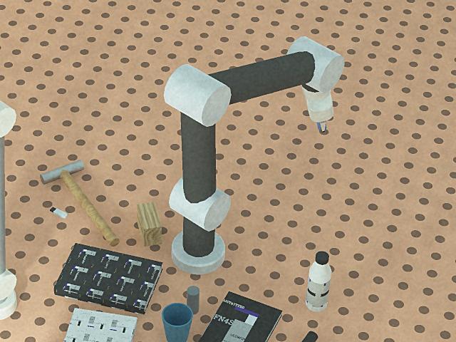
how long is the block at pixel x=149, y=224 actually, not in the image
(in feet) Answer in a sentence.
=> The length of the block at pixel x=149, y=224 is about 0.3 ft.
How far is the cup at pixel x=177, y=321 away from the hammer at pixel x=80, y=197, in feet? Answer in a sentence.
=> The distance from the cup at pixel x=177, y=321 to the hammer at pixel x=80, y=197 is 1.5 ft.
Can the hand, opened 0.28 ft, get around the block at pixel x=149, y=224?
=> Yes
Report the depth value at the cup. (in feet) Answer in a sentence.
=> The distance between the camera and the cup comes out to 9.9 ft.
What is the real-world size of the book at pixel x=108, y=278 at its longest, in feet? Answer in a sentence.
=> Measured along its longest side, the book at pixel x=108, y=278 is about 0.7 ft.
